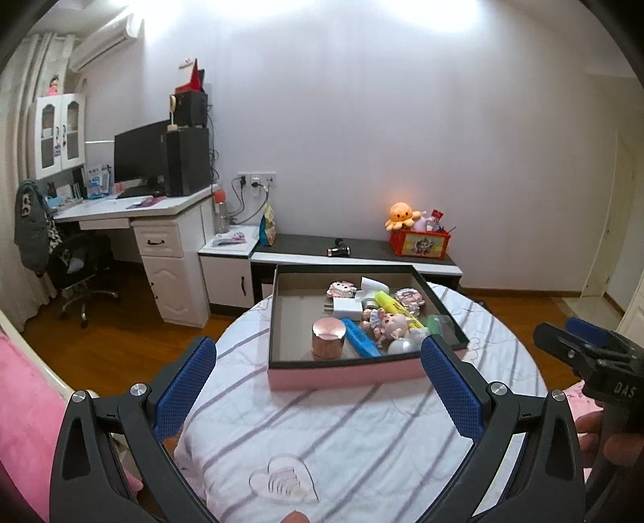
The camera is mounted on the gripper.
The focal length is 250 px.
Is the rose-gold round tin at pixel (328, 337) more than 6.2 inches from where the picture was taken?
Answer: yes
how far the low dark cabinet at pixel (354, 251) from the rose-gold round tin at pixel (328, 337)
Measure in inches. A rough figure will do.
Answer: About 43 inches, straight-line.
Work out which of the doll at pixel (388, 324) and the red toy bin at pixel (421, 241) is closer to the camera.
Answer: The doll is in front.
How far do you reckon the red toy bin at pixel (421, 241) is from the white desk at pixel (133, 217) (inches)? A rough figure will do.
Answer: Looks like 61 inches.
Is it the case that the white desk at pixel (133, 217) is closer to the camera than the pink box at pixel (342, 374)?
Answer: no
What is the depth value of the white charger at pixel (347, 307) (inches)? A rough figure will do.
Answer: Somewhere near 16 inches.
